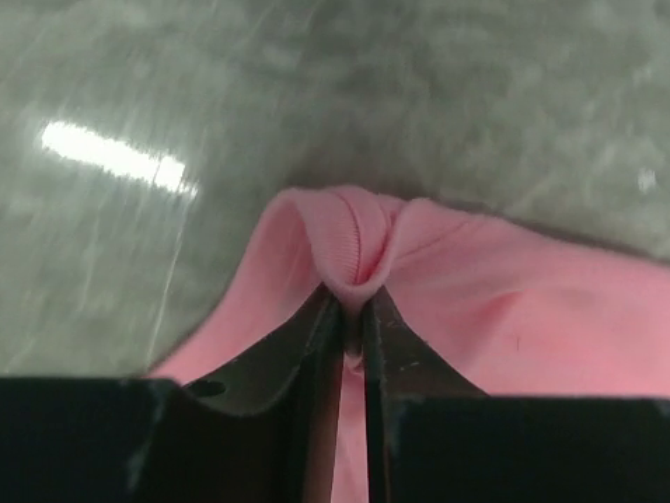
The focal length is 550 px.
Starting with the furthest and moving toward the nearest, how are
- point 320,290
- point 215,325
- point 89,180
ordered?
1. point 215,325
2. point 89,180
3. point 320,290

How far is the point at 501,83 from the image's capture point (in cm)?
15.7

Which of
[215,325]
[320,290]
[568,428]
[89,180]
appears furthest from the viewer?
[215,325]

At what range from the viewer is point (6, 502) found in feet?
0.10

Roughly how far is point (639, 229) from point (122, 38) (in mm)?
174

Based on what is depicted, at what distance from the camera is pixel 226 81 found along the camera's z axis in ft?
0.49

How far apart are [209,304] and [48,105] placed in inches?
2.87

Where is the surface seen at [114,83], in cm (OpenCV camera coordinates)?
(-5.8, -4.4, 14.6)

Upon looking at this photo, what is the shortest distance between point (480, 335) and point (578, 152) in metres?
0.07

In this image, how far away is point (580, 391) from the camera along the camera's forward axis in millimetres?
204

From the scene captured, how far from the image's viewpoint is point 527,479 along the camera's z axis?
0.03 metres

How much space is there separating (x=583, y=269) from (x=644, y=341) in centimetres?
4.4

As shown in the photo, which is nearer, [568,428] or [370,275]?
[568,428]

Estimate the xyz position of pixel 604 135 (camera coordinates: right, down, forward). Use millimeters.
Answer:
(86, -37, 167)

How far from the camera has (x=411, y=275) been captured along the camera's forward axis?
0.561ft

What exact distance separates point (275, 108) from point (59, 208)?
6.7 cm

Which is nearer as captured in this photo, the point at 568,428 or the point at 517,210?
the point at 568,428

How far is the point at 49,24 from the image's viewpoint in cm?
13.8

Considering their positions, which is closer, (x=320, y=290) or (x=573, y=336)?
(x=320, y=290)

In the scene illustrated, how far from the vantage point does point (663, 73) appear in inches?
6.32

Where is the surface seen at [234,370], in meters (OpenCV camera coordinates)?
(-0.015, 0.018, 0.087)

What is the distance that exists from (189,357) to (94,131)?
0.08m

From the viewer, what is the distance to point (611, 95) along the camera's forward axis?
162 mm
